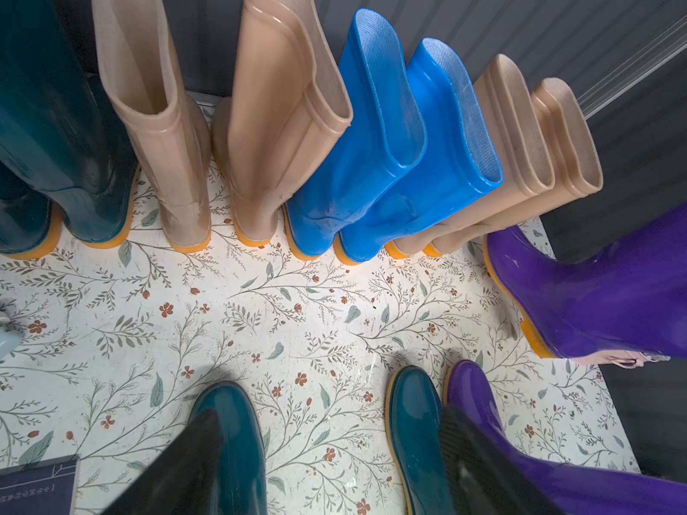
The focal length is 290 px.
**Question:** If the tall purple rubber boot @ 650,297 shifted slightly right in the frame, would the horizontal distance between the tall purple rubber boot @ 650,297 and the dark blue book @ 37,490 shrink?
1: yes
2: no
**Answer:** 2

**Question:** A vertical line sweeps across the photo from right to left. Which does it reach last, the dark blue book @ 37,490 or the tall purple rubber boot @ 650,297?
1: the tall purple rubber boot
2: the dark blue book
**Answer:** 2

